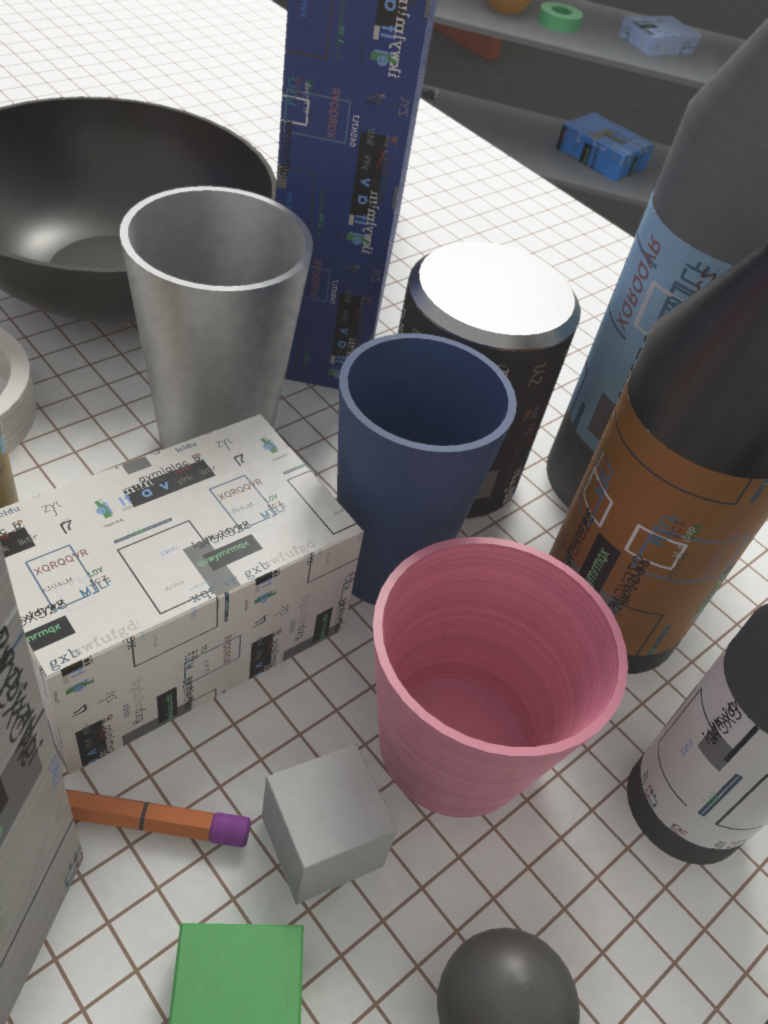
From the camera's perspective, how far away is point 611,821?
1.106 ft

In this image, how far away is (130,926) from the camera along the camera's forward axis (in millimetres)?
288

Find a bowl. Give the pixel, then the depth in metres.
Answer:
[92, 187], 0.543 metres

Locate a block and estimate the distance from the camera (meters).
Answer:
(327, 822), 0.287 meters

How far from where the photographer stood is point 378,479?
1.062ft

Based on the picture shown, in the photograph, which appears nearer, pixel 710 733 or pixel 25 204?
pixel 710 733

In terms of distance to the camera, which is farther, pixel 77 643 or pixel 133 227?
pixel 133 227

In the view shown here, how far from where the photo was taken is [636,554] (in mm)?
331

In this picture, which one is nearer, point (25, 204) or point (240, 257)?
point (240, 257)

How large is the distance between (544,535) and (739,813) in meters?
0.166

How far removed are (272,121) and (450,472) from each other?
1.551ft

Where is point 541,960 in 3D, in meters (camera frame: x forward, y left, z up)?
(0.261, -0.046, -0.132)

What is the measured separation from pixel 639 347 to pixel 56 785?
0.276m

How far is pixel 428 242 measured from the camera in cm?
59.5

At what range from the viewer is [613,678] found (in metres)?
0.293

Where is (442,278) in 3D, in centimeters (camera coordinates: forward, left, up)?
(36.8, -2.4, 9.7)

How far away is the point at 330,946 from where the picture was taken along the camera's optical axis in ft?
0.961

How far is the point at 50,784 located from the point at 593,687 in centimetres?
17.6

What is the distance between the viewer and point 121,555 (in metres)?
0.304
